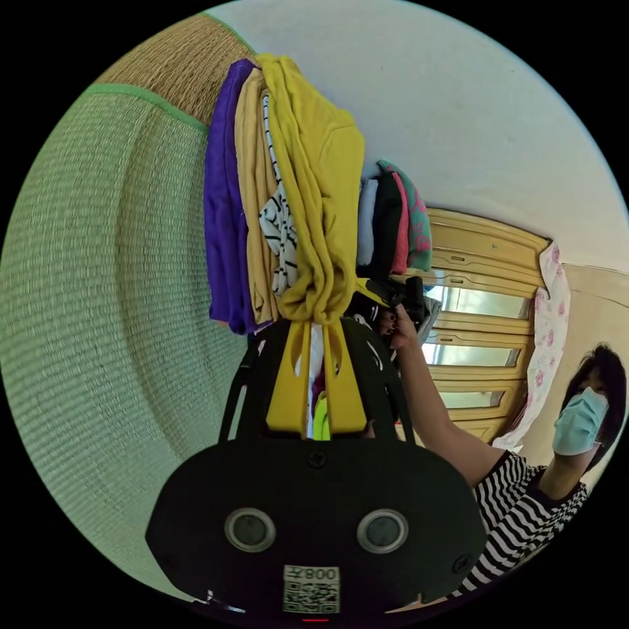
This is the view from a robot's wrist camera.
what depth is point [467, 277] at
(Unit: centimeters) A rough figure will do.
About 68 centimetres

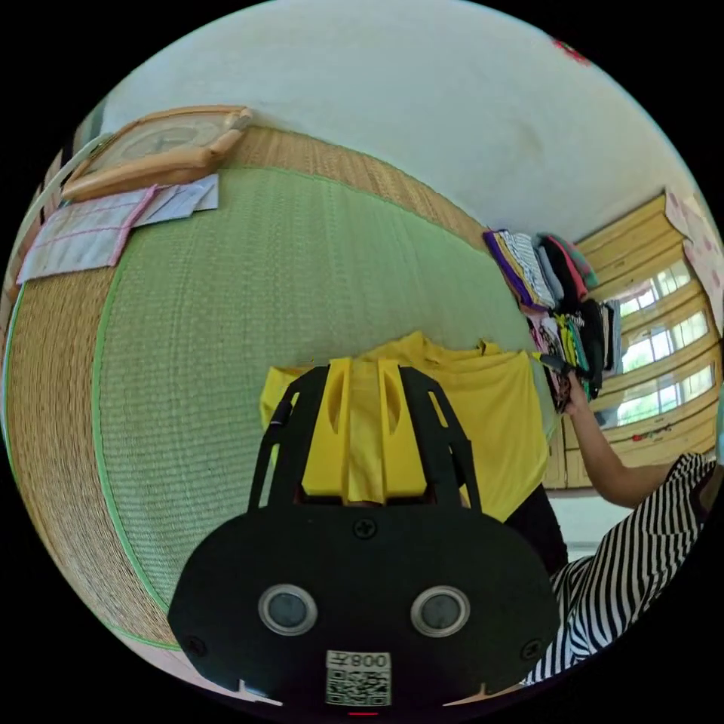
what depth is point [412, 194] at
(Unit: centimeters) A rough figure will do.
About 57 centimetres

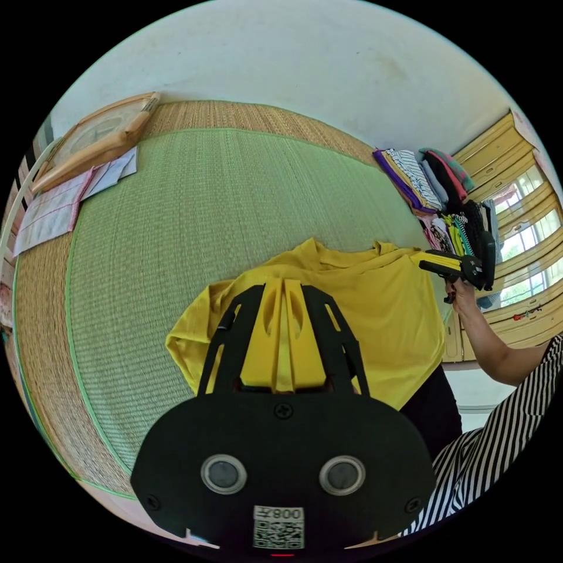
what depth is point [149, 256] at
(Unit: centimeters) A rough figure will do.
About 20 centimetres

